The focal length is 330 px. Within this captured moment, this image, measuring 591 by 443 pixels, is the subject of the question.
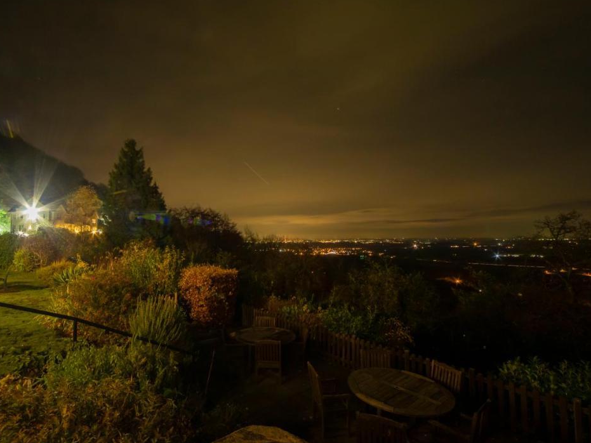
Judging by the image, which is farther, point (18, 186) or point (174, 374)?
point (18, 186)

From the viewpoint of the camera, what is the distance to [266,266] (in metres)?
16.0

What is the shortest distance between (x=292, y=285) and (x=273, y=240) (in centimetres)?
384

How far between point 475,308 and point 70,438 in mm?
13755

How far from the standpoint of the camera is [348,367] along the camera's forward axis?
25.1ft

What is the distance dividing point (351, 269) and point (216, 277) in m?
6.87

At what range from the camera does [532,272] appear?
42.2 ft

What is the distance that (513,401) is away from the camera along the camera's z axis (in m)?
5.57

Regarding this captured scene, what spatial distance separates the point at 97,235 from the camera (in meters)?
17.2

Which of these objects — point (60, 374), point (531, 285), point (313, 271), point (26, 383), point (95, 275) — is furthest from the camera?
point (313, 271)

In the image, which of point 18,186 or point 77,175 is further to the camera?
point 77,175

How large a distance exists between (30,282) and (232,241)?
9.34 meters

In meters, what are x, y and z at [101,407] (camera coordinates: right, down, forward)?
(-1.52, 1.45, 2.44)

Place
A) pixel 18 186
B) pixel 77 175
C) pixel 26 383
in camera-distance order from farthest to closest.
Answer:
1. pixel 77 175
2. pixel 18 186
3. pixel 26 383

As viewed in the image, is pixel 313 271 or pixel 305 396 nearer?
pixel 305 396

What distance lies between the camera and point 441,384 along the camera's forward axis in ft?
20.1

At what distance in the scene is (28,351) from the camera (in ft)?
17.0

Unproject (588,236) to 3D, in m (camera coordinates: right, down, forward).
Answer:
(9.21, 0.50, 11.43)

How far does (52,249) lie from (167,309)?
14.7m

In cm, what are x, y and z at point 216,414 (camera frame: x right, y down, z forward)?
(-92, 219, 368)

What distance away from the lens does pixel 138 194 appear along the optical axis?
3357 cm

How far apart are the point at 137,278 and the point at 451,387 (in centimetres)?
767

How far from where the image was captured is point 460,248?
61.3 m
